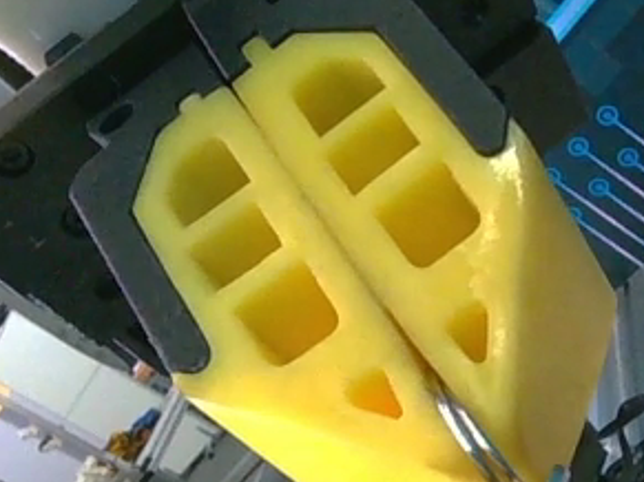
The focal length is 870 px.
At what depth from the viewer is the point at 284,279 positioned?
0.10 metres

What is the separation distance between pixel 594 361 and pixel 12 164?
0.09 metres

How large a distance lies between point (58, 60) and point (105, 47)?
1.2cm

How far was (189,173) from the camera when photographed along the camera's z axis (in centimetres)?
11.9

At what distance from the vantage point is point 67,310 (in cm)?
15.4

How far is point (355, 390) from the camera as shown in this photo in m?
0.10

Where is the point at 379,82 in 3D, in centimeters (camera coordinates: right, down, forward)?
(0.8, -2.0, 11.2)

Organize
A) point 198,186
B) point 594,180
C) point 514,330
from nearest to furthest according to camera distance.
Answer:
point 514,330 → point 198,186 → point 594,180

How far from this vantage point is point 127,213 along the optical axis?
0.12 meters

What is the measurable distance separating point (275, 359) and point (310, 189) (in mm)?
21

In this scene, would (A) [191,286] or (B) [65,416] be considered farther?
(B) [65,416]

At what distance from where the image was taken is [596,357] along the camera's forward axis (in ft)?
0.34

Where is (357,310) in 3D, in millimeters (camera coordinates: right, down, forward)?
(4, 8, 98)

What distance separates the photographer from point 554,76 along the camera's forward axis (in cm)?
16.2

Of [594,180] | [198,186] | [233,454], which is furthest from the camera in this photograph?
[233,454]

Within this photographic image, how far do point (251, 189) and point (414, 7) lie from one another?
3.2 centimetres

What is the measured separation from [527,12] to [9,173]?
93mm

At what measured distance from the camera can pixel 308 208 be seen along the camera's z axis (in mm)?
108

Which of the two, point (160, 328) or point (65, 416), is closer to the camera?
point (160, 328)

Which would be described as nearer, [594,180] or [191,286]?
[191,286]

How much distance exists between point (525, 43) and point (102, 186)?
8.1 cm

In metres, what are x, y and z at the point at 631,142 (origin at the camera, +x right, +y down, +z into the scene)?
(0.259, -0.083, 0.704)

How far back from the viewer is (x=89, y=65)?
0.13 meters
